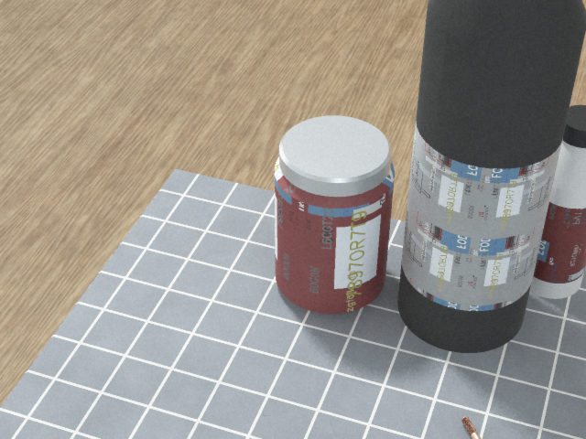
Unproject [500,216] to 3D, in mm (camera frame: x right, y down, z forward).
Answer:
(123, -2, 610)

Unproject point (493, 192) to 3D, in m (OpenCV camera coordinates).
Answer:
(0.116, -0.016, 0.598)

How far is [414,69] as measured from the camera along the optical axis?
7.222 feet

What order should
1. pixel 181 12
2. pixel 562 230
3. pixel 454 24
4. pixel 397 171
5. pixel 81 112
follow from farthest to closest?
pixel 181 12 > pixel 81 112 > pixel 397 171 > pixel 562 230 > pixel 454 24

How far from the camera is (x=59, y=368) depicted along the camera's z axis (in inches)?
26.57

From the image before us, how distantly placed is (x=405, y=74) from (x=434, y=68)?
1.635 meters

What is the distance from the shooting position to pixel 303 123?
2.237ft

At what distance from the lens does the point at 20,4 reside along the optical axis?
2409 millimetres

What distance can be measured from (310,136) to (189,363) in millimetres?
170

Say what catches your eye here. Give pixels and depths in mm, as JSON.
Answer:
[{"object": "jar", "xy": [332, 213], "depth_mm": 648}]

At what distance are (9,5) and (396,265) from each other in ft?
6.181

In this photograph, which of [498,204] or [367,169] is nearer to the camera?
[498,204]

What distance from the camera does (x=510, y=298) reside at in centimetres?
66.3

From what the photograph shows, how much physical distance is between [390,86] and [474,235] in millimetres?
1558

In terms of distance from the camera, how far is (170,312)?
0.715 m

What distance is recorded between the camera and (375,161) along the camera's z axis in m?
0.650

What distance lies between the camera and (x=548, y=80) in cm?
55.4

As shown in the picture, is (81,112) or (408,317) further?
(81,112)
